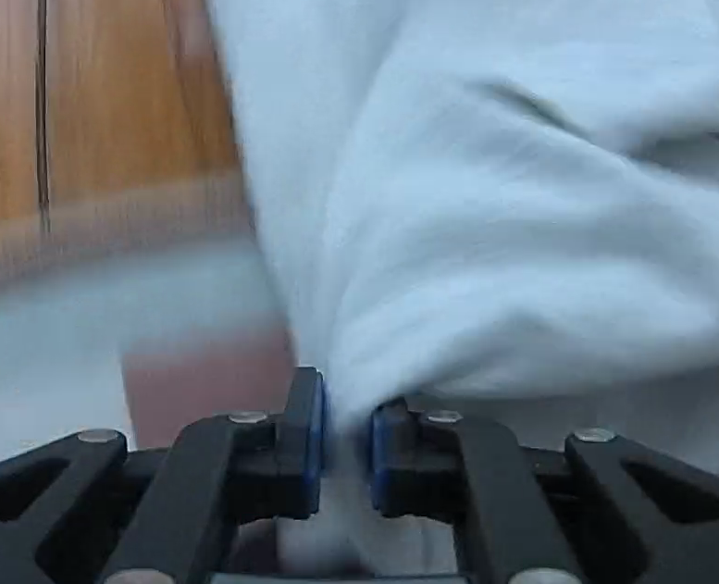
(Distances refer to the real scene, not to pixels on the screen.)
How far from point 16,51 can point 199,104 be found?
0.124 meters

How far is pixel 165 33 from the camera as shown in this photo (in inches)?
13.15

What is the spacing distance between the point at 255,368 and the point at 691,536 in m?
0.193

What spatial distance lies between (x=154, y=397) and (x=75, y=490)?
16.6cm

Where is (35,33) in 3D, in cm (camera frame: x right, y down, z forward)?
(-18.0, -14.2, 33.8)

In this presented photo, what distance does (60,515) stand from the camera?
75 mm

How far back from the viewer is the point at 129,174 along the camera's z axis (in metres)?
0.290

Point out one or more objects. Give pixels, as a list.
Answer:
- light grey garment [563, 172]

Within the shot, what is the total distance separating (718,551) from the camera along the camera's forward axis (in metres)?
0.068

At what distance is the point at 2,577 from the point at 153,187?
0.794ft

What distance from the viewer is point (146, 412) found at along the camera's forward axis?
0.787 feet

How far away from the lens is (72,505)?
0.078 metres

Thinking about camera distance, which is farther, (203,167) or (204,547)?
(203,167)

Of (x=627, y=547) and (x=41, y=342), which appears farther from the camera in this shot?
(x=41, y=342)

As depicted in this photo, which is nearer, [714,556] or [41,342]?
[714,556]

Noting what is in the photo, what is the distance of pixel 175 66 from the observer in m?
0.322

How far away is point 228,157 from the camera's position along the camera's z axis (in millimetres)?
294

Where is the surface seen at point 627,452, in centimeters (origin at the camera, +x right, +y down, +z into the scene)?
(4.0, 2.4, 9.7)
